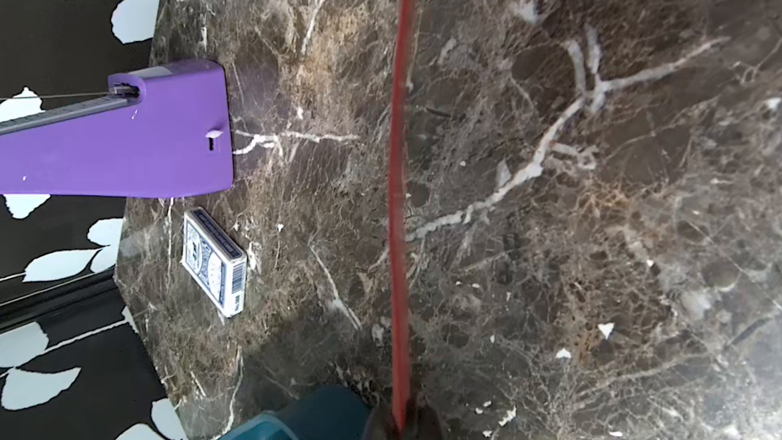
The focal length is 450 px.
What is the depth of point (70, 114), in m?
0.323
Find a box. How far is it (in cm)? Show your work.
Pixel: (214, 260)
Endpoints: (183, 221), (243, 297)
Size in pixels = sqrt((243 - 183)^2 + (297 - 221)^2) = 97 px
Physical size: about 9.9 cm
Distance = focal length * physical size / size in pixels = 450 * 9.9 / 97 = 45.9 cm
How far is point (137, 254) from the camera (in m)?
0.639
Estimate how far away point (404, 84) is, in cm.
26.3
